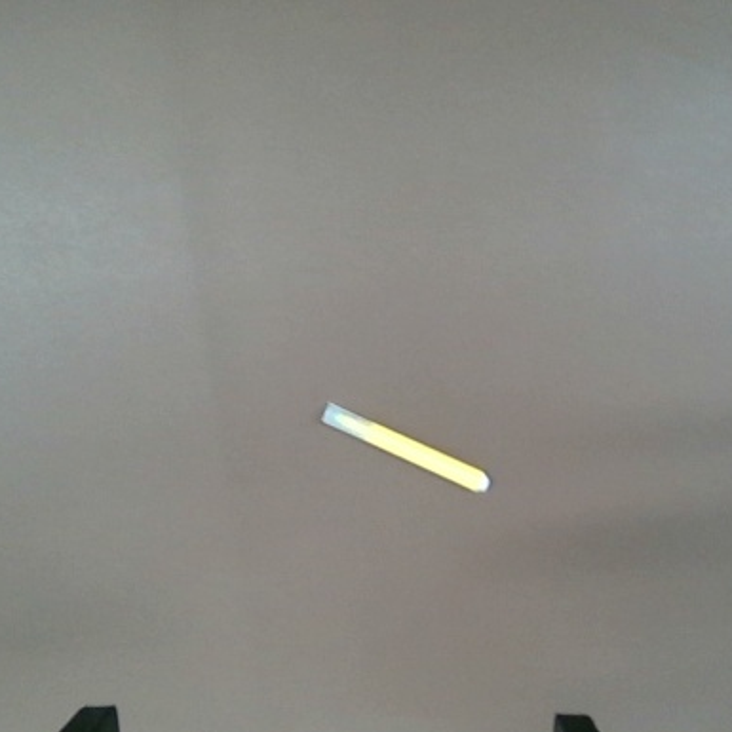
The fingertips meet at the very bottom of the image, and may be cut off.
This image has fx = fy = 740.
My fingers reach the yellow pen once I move 26 mm to the right, 22 mm up and 391 mm forward.
